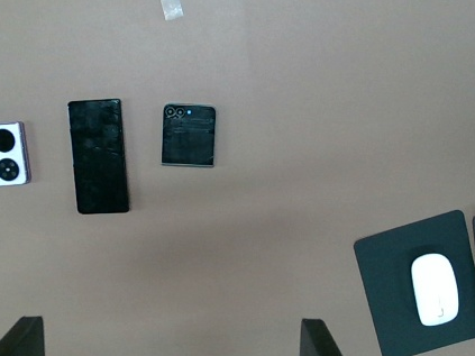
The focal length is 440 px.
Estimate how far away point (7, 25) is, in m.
0.570
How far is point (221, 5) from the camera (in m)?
0.565
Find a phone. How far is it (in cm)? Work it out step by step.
Position in the image: (97, 119)
Edges: (94, 100), (103, 212)
Apparent span = √((103 - 94)² + (212 - 100)²) = 112 px
Physical span ≈ 15.4 cm
Distance from the camera = focal length × physical span / apparent span = 440 × 15.4 / 112 = 60.5 cm
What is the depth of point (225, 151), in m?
0.602
